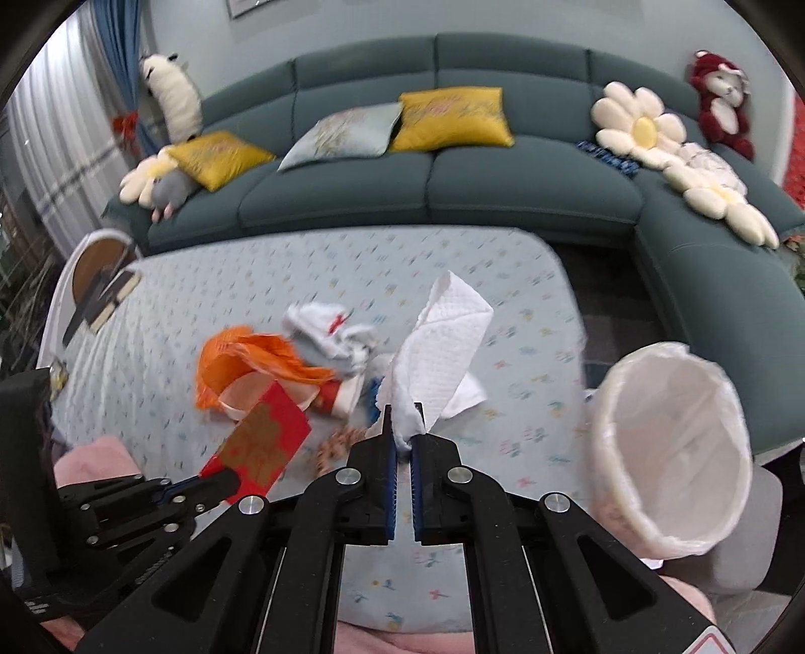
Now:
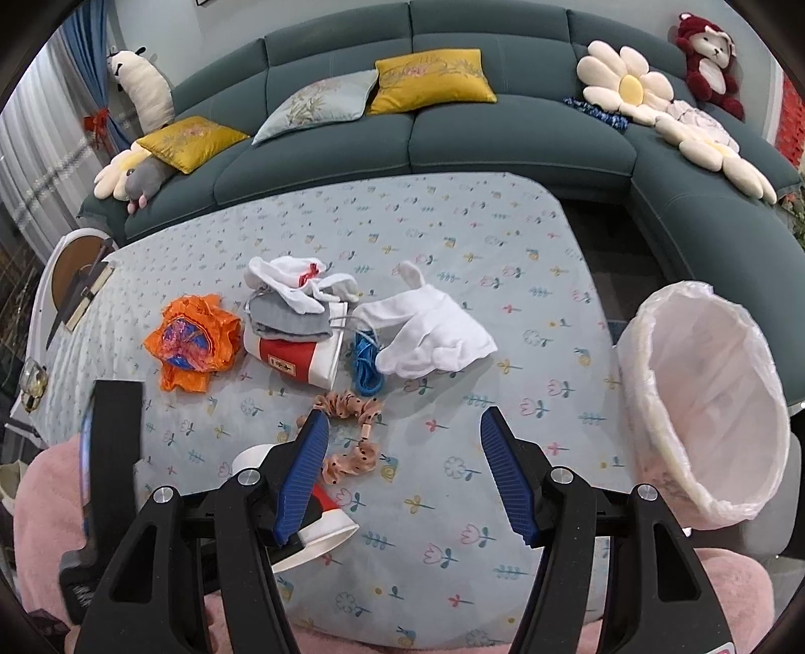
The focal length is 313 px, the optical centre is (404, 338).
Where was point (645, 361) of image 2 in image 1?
[605, 416]
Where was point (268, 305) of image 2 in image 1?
[302, 348]
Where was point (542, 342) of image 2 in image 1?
[524, 394]
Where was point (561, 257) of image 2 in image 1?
[551, 319]
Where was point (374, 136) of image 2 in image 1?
[395, 175]
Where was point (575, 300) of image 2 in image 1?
[557, 359]
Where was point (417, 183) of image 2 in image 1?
[432, 236]
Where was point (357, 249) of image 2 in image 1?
[376, 299]
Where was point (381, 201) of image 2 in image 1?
[399, 252]
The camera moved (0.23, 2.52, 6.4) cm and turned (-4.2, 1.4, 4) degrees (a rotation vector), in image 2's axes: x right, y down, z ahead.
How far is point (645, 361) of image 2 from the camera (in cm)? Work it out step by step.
In image 1: (605, 416)
Lens distortion: too large to triangulate
Depth ~ 19.5 cm
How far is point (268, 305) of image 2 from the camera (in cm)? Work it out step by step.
In image 1: (302, 348)
Lens distortion: too large to triangulate
Depth ~ 24.0 cm
